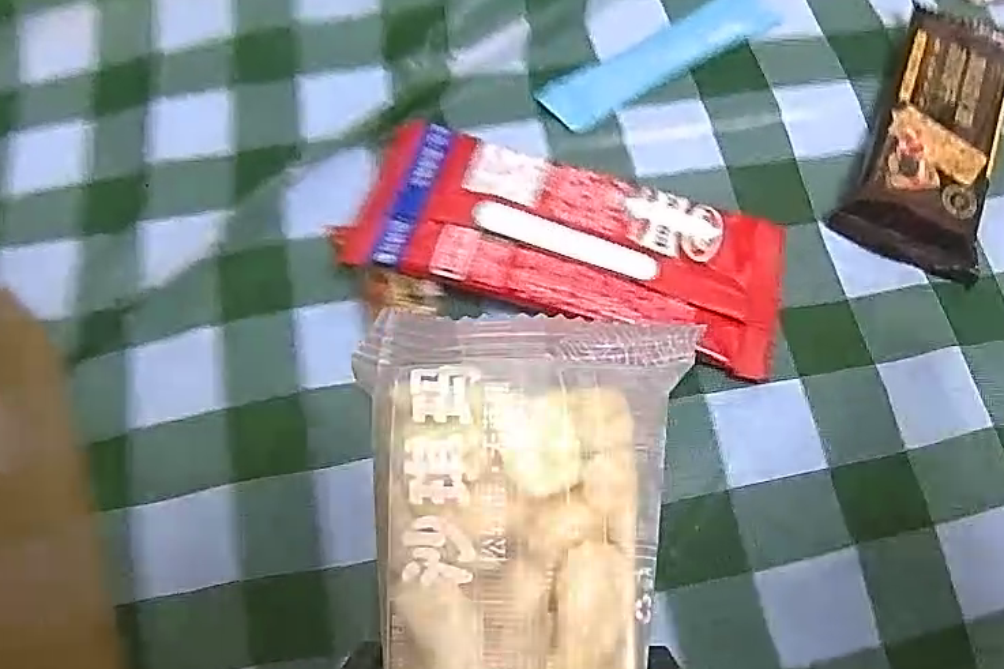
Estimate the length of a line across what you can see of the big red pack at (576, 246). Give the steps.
Physical size ≈ 13.6 cm
Edge pixels: (374, 189), (780, 304)
Size in pixels = √((780 - 374)² + (304 - 189)²) = 422 px
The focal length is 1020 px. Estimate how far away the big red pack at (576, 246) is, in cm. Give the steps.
Distance = focal length × physical size / size in pixels = 1020 × 13.6 / 422 = 32.9 cm
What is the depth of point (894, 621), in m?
0.273
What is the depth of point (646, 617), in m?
0.138
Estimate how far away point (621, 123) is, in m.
0.345
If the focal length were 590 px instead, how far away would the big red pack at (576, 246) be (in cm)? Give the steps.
Distance = focal length × physical size / size in pixels = 590 × 13.6 / 422 = 19.0 cm
